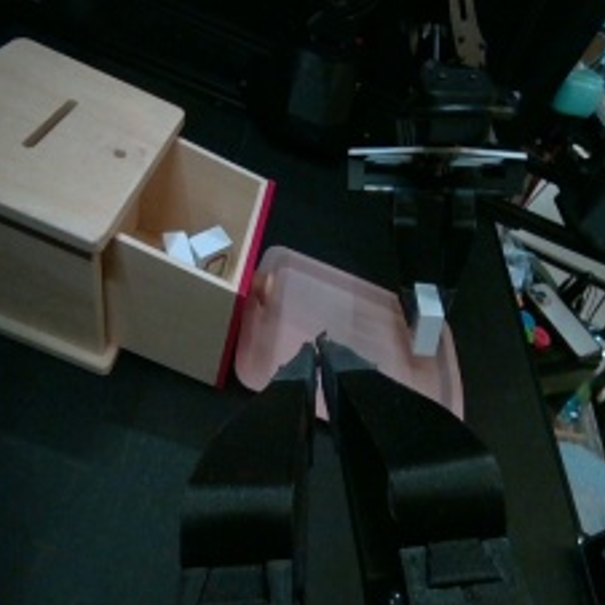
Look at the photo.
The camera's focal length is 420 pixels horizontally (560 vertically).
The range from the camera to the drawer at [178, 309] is 33.1cm.
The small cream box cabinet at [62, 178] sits 30.9cm from the camera.
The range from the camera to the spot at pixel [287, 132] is 62.1cm.
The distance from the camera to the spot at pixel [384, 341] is 47.2cm.
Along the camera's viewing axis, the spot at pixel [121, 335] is 35.9cm out.
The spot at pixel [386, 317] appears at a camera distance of 49.3cm.
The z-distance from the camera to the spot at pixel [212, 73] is 67.9cm.
